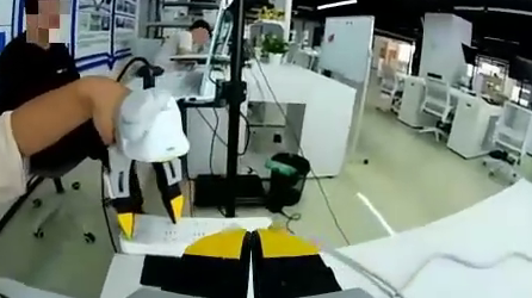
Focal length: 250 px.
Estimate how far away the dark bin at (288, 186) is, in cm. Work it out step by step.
Real size ≈ 34.7 cm
Edges: (287, 205), (291, 154)
Size in the image = √((291 - 287)² + (205 - 154)²) = 51 px
Depth = focal length · real size / size in the image = 250 · 34.7 / 51 = 170.1 cm
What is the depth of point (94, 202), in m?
1.34
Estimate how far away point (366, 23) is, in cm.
187.6
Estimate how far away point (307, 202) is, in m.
1.65
